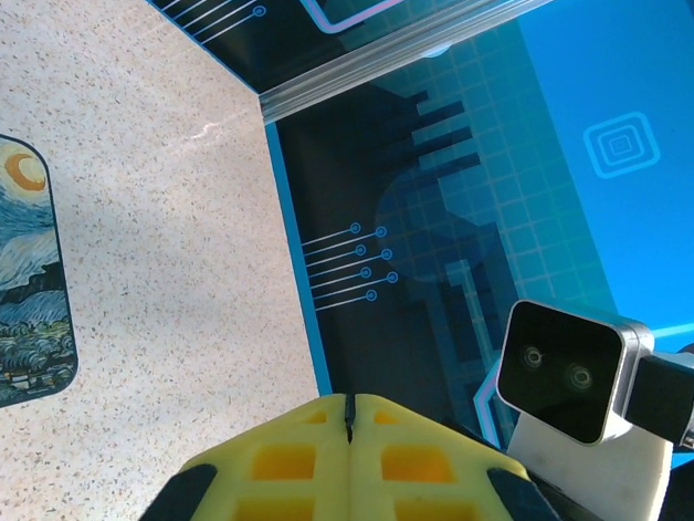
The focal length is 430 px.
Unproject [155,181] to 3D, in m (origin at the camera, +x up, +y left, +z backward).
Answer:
(0.076, 0.186, -0.415)

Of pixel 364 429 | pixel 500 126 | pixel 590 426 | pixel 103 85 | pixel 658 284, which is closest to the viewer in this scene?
pixel 364 429

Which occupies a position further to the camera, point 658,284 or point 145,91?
point 658,284

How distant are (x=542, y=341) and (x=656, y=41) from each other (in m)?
0.62

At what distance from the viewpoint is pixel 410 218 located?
0.66 metres

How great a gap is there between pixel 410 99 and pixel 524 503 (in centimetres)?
69.4

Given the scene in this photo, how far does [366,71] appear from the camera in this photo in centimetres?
69.4

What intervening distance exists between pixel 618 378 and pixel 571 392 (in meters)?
0.02

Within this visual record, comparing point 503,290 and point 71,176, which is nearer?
point 71,176

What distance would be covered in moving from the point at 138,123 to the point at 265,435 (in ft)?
1.40

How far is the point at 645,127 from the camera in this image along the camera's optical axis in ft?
1.84

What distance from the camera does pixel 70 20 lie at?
37.1cm

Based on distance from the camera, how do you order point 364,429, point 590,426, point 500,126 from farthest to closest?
point 500,126 > point 590,426 > point 364,429

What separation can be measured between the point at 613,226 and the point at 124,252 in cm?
57.7

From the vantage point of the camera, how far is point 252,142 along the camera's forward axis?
25.09 inches

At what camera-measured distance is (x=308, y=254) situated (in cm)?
71.5

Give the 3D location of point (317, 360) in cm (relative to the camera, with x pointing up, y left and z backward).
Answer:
(-15.2, 4.5, -65.8)

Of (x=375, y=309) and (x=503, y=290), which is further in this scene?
(x=375, y=309)

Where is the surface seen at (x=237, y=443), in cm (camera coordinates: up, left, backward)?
(-3.0, 1.8, -7.0)

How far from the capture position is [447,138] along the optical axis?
65.5 cm

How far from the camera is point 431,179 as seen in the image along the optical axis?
0.66m

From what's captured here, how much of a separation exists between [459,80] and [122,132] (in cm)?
48.7

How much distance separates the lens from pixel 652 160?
55.3 cm
